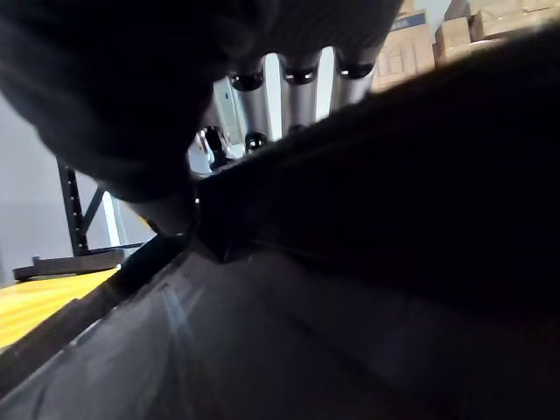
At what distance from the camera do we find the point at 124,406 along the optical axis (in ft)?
0.34

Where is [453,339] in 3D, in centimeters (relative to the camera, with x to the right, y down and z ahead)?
(4.7, 2.9, 6.9)

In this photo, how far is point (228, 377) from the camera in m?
0.10

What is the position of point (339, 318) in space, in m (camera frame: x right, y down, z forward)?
(0.023, 0.030, 0.086)

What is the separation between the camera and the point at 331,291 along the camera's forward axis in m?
0.09

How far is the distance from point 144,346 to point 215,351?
0.118ft

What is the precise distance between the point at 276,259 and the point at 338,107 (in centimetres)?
6.3

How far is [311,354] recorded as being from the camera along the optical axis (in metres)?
0.08

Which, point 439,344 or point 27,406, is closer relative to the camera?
point 439,344

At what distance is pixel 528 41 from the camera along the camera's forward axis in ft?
0.22

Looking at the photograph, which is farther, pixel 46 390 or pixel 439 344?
pixel 46 390

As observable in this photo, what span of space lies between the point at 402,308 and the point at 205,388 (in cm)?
7.6

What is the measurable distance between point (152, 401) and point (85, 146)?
0.09 meters

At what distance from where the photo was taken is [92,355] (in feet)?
0.39

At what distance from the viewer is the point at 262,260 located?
10.9 centimetres

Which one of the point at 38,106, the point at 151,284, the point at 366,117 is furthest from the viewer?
the point at 151,284

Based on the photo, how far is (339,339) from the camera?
8.1cm

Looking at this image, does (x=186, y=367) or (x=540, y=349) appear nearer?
(x=540, y=349)

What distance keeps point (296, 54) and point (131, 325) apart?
12.4 centimetres

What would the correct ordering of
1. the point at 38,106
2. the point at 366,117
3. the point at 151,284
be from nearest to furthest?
the point at 38,106 < the point at 366,117 < the point at 151,284

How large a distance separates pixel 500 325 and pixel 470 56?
2.84 inches

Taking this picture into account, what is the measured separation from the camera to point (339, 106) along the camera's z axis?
0.10 m

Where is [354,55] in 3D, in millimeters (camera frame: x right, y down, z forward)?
(28, -54, 89)
